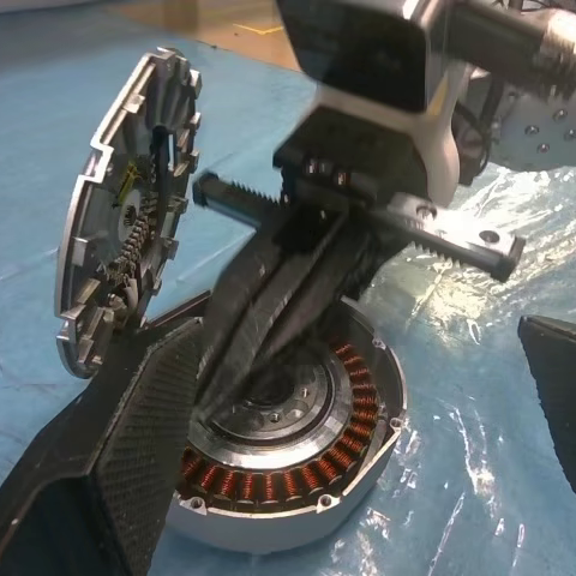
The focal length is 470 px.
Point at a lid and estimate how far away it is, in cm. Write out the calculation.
Pixel: (130, 195)
Endpoints: (85, 377), (167, 50)
Size in the image = √((167 - 85)² + (377 - 50)²) = 337 px
Real size ≈ 8.3 cm
Distance from the camera = focal length × real size / size in the image = 470 × 8.3 / 337 = 11.6 cm
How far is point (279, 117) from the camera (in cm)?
41.9
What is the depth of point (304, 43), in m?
0.13
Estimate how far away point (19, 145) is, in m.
0.33
